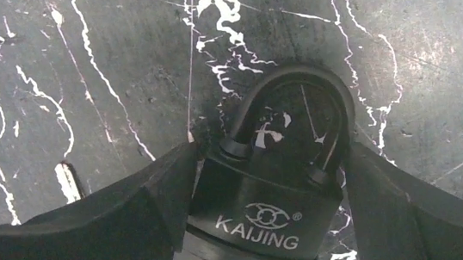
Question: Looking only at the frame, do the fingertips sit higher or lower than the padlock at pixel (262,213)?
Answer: higher

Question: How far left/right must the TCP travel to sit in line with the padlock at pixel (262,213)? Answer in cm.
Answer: 0.3 cm right

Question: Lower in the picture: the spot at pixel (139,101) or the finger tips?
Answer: the finger tips

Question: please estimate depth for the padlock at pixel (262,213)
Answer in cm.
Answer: 13.4 cm

